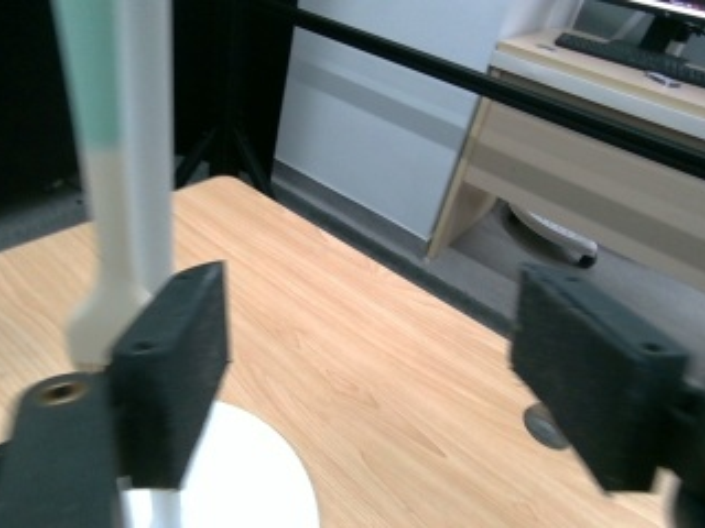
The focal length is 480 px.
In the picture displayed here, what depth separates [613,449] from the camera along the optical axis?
2.92 inches

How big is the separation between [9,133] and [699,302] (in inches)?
94.97

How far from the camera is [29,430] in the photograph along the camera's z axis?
2.20 inches

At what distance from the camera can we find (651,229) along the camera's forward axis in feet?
4.226

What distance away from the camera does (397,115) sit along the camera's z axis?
1.578m

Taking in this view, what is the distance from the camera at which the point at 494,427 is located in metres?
0.457

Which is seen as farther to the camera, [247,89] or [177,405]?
[247,89]

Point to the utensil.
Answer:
(100,166)

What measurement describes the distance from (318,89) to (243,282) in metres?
1.346

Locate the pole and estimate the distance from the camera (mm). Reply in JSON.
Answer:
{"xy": [148, 141], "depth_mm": 144}

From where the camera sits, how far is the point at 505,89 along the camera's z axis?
107.2cm

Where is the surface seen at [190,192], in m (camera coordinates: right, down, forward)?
(-0.234, -0.103, 0.680)

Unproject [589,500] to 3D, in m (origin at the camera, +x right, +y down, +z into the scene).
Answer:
(0.202, 0.203, 0.418)

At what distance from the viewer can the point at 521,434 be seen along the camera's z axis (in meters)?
0.458

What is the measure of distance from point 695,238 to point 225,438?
1308 millimetres

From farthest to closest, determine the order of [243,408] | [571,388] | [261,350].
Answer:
[261,350] → [243,408] → [571,388]

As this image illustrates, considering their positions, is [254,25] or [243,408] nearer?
[243,408]

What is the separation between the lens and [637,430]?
71 mm

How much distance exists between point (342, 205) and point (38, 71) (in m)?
1.081
